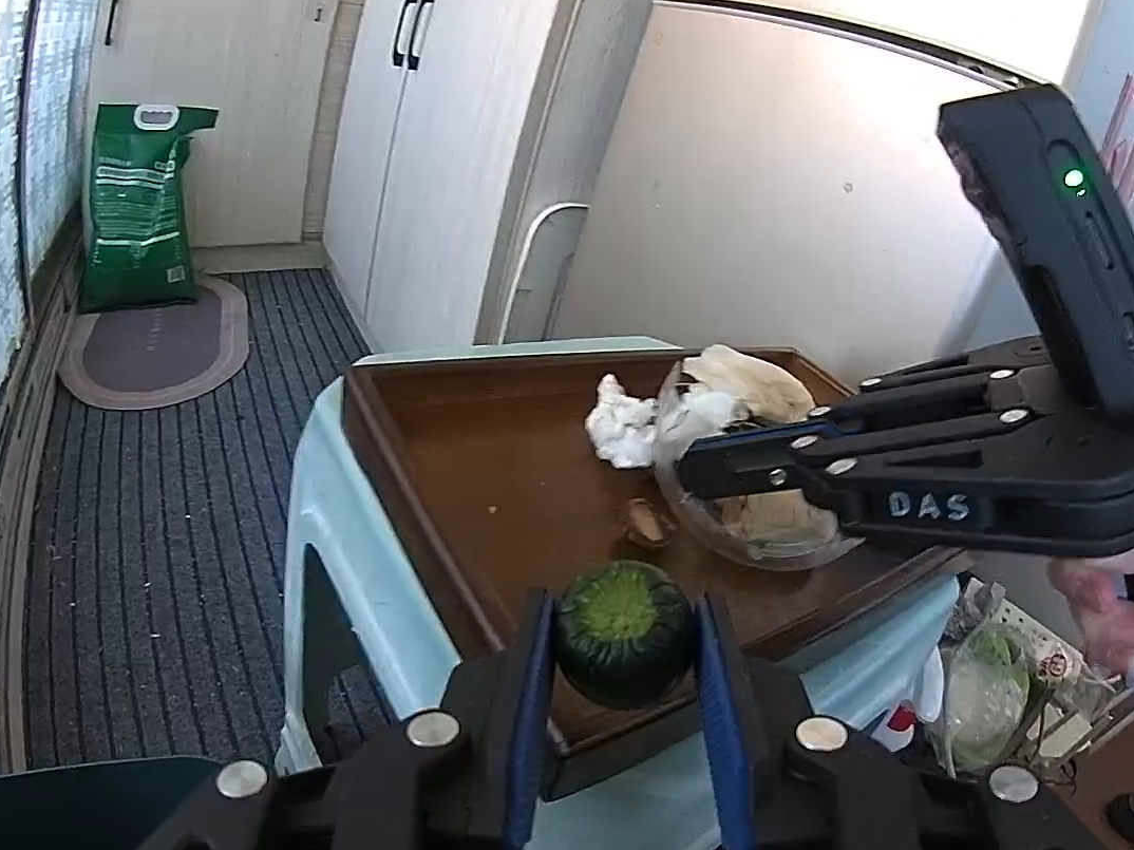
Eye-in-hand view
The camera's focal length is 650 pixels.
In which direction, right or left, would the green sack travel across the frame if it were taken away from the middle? Left
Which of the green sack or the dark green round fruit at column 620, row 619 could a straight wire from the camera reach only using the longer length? The green sack
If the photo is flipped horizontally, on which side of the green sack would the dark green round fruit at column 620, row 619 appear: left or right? Left
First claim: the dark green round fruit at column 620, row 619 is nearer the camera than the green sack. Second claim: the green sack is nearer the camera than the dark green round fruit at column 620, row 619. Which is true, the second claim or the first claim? The first claim
